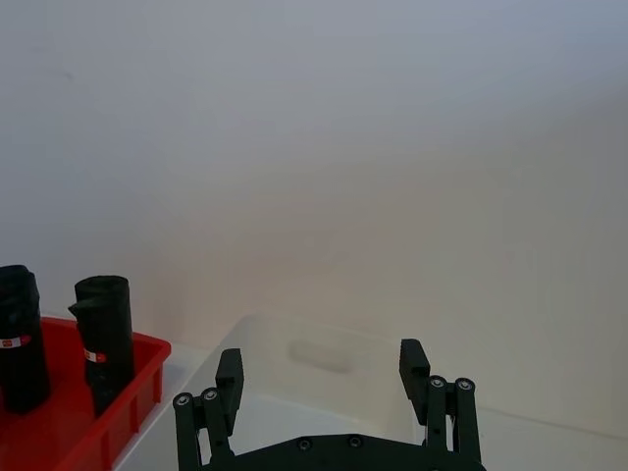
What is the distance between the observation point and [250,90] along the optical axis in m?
0.438

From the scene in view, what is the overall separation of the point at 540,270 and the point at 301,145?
0.313 meters

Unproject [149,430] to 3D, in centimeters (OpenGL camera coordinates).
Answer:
(-11.7, -14.0, -27.5)

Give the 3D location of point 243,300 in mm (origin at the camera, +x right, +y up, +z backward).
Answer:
(-94, -88, -527)

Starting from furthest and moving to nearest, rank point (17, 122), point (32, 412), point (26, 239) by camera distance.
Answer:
point (26, 239), point (17, 122), point (32, 412)

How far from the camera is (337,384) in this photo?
0.456 m

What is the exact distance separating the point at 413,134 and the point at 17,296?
0.435 meters

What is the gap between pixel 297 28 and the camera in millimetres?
411

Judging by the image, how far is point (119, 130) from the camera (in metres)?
0.479

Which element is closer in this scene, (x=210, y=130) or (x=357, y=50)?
(x=357, y=50)

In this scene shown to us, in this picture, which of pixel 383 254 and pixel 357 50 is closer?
pixel 357 50

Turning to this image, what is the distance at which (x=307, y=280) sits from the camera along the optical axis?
0.501 metres

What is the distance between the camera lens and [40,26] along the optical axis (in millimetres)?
455

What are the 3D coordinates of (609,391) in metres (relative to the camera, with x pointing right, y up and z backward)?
(0.373, -0.195, -0.481)

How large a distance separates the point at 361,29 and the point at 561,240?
321 mm

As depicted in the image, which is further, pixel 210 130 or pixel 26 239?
pixel 26 239

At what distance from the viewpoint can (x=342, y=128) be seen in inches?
17.11

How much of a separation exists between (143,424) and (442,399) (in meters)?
0.399

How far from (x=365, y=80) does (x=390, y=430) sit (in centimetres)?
37.3

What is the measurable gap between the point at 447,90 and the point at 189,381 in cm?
37.5

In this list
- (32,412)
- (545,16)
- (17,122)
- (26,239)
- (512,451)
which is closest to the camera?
(545,16)

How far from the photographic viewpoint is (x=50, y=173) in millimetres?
513

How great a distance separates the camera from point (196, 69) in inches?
17.36
